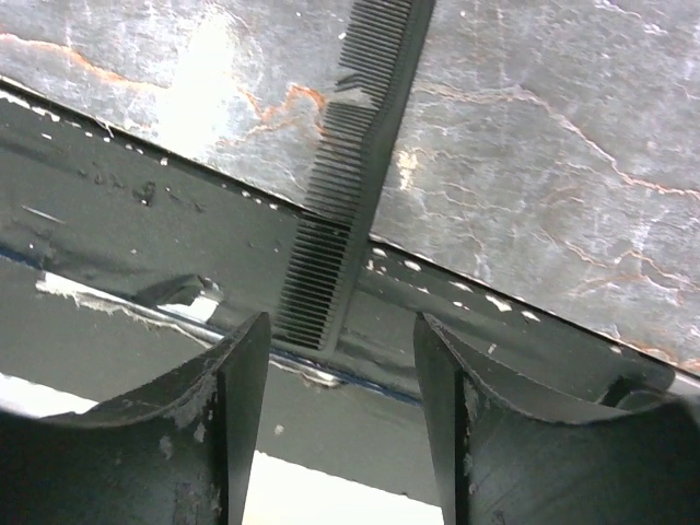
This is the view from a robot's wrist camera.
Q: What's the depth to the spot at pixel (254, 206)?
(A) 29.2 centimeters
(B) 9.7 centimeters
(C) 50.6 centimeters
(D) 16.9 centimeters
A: (D) 16.9 centimeters
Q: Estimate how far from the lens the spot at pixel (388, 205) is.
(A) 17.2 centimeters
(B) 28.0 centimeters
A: (A) 17.2 centimeters
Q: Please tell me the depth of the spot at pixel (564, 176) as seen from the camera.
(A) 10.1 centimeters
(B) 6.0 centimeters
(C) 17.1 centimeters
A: (C) 17.1 centimeters
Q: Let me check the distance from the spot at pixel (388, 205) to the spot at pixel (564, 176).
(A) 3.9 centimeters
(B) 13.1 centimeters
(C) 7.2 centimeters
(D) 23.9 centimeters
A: (C) 7.2 centimeters
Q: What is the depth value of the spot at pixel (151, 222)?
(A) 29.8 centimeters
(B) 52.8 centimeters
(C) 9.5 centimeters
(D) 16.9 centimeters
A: (D) 16.9 centimeters
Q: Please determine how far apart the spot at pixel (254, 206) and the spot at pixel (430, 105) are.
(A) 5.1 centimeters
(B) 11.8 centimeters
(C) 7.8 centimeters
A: (C) 7.8 centimeters
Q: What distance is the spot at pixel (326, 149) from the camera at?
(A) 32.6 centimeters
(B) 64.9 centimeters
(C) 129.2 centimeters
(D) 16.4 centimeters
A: (D) 16.4 centimeters
